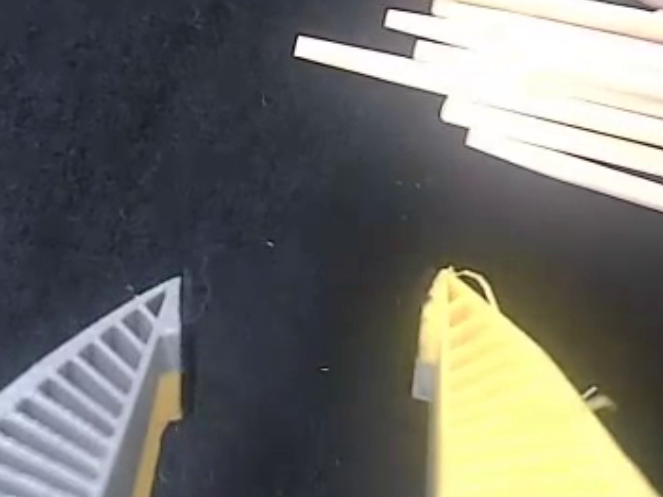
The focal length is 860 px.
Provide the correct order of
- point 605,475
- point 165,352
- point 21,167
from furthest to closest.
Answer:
point 21,167, point 165,352, point 605,475

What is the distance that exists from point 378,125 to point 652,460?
0.094 meters

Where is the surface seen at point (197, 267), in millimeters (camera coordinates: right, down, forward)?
(-29, 4, 183)

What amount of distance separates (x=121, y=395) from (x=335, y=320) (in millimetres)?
84

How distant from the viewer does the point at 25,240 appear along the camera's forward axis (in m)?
0.179

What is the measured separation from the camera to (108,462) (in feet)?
0.313

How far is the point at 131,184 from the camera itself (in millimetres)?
180

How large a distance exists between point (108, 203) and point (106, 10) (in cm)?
4.1

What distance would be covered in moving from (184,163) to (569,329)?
0.091 meters

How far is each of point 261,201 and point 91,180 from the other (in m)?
0.036

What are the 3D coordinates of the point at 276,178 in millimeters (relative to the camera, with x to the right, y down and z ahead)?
(-12, -15, 183)

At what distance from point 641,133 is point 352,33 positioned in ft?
0.217

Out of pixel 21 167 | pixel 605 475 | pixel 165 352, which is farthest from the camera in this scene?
pixel 21 167

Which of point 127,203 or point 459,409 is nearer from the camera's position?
point 459,409

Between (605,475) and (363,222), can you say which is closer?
(605,475)

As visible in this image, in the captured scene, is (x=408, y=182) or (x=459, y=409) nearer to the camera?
(x=459, y=409)

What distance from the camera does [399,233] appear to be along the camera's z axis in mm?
187

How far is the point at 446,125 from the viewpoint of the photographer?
0.610 feet

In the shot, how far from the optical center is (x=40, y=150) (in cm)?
17.7

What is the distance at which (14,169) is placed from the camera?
177mm

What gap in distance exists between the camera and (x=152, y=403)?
11.4 centimetres

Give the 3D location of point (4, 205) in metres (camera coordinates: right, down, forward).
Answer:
(-0.069, -0.009, 0.177)

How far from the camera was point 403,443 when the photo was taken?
190 millimetres
